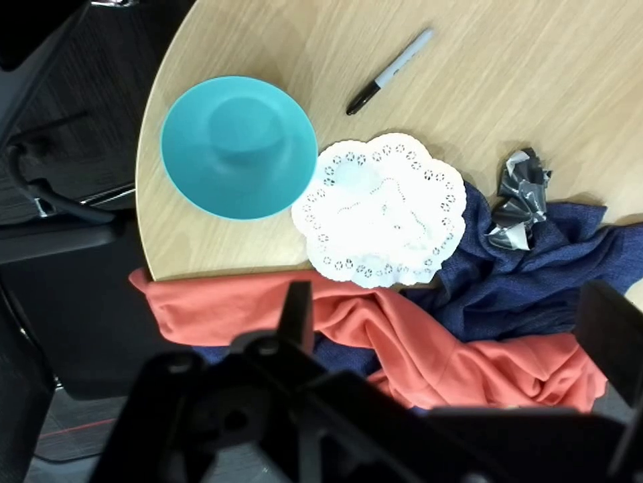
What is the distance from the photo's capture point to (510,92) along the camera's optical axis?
1.948 ft

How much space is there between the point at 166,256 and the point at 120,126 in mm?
786

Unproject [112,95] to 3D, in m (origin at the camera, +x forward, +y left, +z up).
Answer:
(1.296, 0.532, 0.373)

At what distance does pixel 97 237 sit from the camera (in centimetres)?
82.6

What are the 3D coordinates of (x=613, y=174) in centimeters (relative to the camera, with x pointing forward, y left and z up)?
(66.0, -40.6, 9.4)

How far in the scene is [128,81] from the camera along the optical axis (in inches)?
50.26

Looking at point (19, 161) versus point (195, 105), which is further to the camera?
point (19, 161)

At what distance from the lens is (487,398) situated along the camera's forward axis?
0.696 metres

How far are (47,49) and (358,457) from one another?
899 millimetres

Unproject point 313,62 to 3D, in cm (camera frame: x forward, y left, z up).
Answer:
(56.7, 0.8, 20.6)

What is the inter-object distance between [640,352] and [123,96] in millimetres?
1373

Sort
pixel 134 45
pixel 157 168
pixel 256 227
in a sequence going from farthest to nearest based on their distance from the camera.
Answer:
1. pixel 134 45
2. pixel 256 227
3. pixel 157 168

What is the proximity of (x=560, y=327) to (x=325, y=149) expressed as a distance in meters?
0.438

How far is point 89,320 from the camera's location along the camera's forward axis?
3.570 feet

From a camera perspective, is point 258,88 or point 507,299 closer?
point 258,88

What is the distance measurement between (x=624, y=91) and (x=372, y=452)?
680 millimetres

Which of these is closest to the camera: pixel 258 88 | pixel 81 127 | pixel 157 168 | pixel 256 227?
pixel 258 88

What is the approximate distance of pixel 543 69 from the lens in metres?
0.582

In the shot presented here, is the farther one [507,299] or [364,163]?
[507,299]

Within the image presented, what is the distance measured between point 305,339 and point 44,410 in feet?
4.018

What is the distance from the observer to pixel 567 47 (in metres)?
0.569

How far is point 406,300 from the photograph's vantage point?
696 mm

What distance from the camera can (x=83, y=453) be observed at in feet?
6.294
